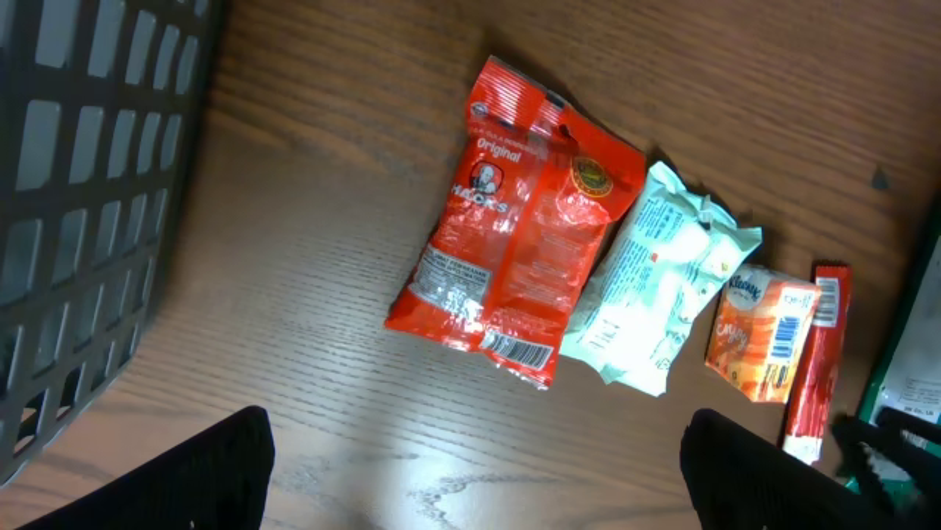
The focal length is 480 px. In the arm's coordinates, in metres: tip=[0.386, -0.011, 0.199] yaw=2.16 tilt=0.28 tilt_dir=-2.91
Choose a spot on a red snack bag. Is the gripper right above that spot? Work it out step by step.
Red snack bag: at (515, 221)
Where the gripper would land: (440, 265)
Gap right in the image ≈ 0.042 m
Gap up in the image ≈ 0.025 m
Image right, in the arm's axes = (cos(yaw), sin(yaw)) = (cos(2.16), sin(2.16)) = (-0.556, 0.831)
Image up, in the arm's axes = (-sin(yaw), cos(yaw)) = (-0.831, -0.556)
Move = gap right × image right + gap up × image up = 0.042 × (-0.556, 0.831) + 0.025 × (-0.831, -0.556) = (-0.044, 0.021) m
Target = tip + move = (0.386, -0.011) + (-0.044, 0.021) = (0.342, 0.010) m
Length of the move = √((-0.044)² + 0.021²) = 0.049 m
Lined up (within 0.02 m)? 0.049 ≥ 0.02, so no
